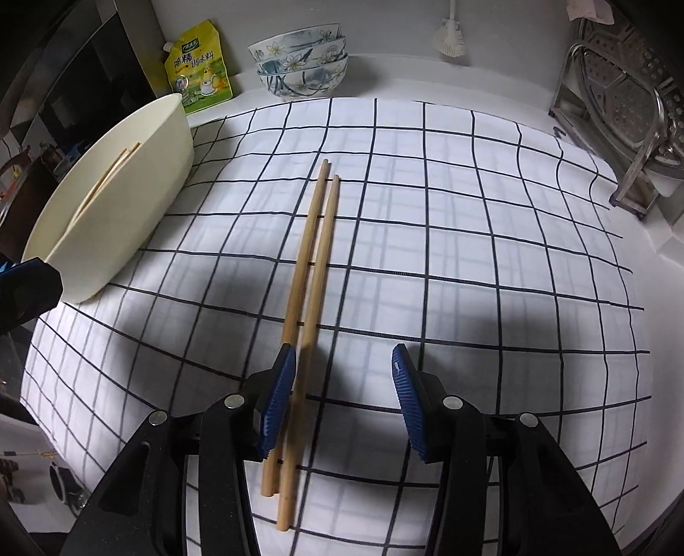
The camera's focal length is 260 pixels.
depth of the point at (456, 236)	16.0 cm
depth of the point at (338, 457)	11.2 cm
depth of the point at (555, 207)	16.4 cm
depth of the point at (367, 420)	11.9 cm
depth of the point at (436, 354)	13.0 cm
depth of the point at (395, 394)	12.4 cm
